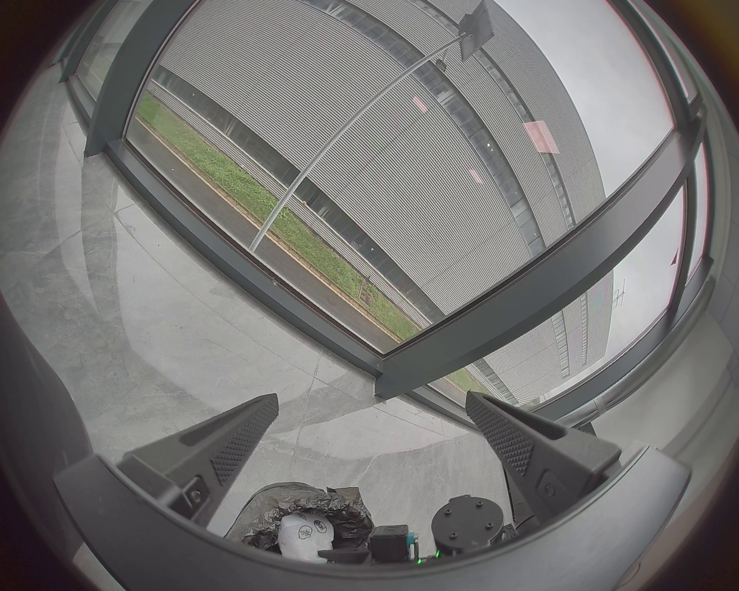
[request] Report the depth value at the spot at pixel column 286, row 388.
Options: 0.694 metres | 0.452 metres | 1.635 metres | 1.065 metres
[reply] 0.452 metres
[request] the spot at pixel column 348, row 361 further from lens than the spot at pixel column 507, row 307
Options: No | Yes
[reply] Yes
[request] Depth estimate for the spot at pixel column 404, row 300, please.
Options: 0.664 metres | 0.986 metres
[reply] 0.664 metres
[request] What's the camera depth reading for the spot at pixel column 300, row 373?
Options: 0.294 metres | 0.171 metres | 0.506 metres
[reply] 0.506 metres
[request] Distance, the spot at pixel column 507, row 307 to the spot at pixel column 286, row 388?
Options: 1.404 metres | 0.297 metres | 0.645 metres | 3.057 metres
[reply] 0.645 metres
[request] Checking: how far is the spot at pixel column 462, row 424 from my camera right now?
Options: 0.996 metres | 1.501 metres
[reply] 0.996 metres
